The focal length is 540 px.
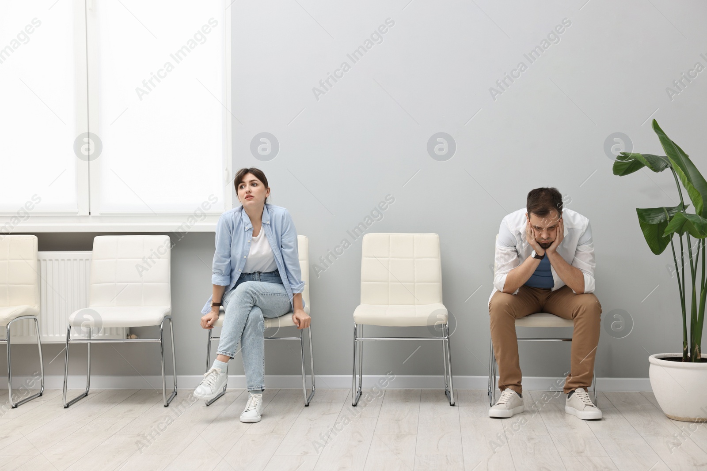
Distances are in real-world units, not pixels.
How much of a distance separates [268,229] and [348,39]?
1180 mm

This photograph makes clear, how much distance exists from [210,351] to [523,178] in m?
1.93

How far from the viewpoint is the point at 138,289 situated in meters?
2.92

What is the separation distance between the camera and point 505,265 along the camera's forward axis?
258cm

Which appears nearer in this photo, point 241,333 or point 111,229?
point 241,333

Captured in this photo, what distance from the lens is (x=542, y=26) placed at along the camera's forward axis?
2.93 m

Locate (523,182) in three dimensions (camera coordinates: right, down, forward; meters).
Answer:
(0.92, -0.29, 2.95)

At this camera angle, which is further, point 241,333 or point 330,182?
point 330,182

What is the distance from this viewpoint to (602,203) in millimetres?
2920

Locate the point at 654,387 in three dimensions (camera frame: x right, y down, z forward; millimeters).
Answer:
(1361, 689, 2463)

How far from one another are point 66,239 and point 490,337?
7.99 feet

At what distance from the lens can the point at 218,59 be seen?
3.11m

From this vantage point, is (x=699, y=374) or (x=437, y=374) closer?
(x=699, y=374)

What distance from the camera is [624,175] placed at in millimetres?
2801

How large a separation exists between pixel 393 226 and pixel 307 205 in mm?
492

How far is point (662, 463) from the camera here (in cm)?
190

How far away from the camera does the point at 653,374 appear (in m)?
2.47

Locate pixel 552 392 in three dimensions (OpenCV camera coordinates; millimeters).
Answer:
(1049, 831, 2879)

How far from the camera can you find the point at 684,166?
234cm

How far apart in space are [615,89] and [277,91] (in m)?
1.83

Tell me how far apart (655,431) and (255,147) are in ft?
7.74
